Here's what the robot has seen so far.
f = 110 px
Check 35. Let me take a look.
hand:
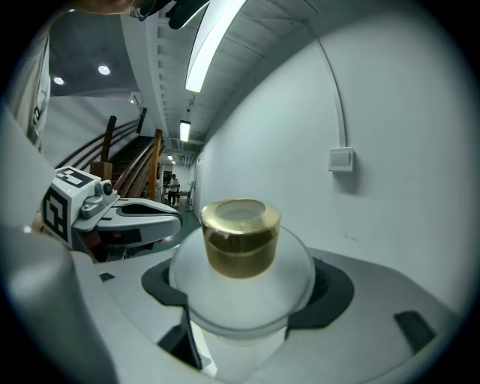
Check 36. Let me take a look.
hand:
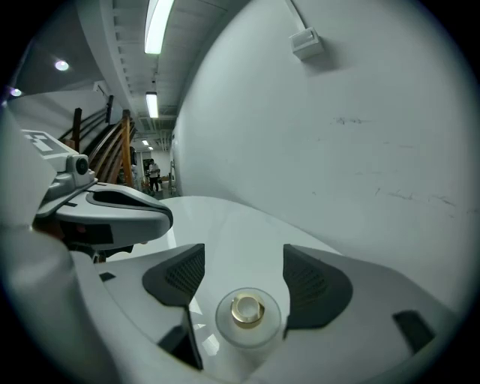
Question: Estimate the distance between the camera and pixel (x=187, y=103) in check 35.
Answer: 67.6 inches

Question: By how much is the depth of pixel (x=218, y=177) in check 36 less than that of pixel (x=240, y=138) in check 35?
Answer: 12.1 inches

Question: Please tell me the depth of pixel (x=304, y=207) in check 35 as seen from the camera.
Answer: 18.7 inches

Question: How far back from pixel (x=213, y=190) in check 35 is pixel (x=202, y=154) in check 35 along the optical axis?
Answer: 50.5 inches

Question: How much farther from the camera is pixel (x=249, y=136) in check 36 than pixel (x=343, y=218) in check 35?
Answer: 6.0 inches

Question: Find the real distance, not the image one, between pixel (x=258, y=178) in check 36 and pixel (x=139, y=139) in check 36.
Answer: 218.7 inches

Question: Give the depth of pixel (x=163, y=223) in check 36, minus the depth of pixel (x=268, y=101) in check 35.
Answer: -25.1 inches

